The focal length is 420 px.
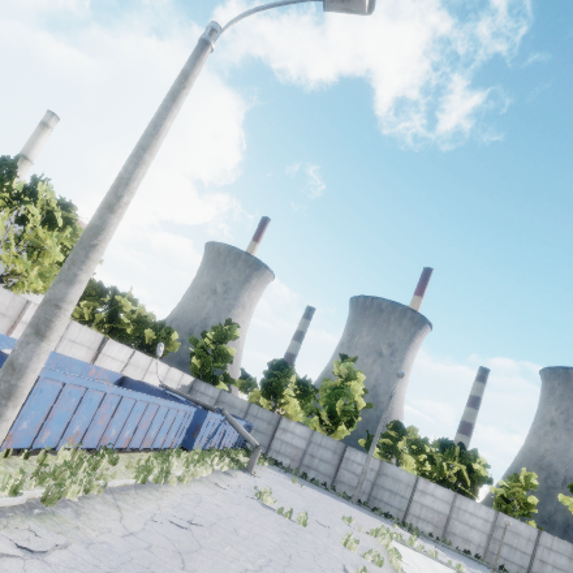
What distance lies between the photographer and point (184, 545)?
898 cm

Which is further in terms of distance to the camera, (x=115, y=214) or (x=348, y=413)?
(x=348, y=413)

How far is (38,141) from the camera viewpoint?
49.5 m

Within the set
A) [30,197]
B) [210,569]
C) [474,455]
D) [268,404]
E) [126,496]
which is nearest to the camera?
[210,569]

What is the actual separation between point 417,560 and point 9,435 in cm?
1878

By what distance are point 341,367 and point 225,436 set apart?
1414cm

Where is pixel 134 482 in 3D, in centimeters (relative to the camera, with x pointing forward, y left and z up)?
(1177, 451, -585)

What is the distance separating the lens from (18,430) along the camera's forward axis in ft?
31.2

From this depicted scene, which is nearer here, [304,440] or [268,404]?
[304,440]

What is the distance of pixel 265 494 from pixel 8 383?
13.6 metres

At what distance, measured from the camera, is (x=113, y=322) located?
2426 centimetres

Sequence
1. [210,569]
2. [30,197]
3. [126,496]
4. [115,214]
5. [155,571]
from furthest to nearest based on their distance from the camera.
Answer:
1. [30,197]
2. [126,496]
3. [210,569]
4. [155,571]
5. [115,214]

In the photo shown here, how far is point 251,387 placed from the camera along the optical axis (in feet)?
132

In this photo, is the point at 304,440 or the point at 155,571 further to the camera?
the point at 304,440

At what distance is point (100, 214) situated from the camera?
6.16 metres

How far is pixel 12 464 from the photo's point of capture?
30.3 ft

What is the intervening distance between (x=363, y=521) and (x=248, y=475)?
784 cm

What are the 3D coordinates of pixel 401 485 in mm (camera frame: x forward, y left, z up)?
(31390, -8864, -15471)

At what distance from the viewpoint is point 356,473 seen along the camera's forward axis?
31975 mm

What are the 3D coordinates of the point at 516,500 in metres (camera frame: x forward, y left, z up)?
(34.10, -19.10, -18.00)

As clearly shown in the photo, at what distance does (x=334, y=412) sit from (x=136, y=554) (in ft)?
92.1

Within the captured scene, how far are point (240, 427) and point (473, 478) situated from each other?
69.6 feet

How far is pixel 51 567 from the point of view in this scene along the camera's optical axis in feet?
19.6
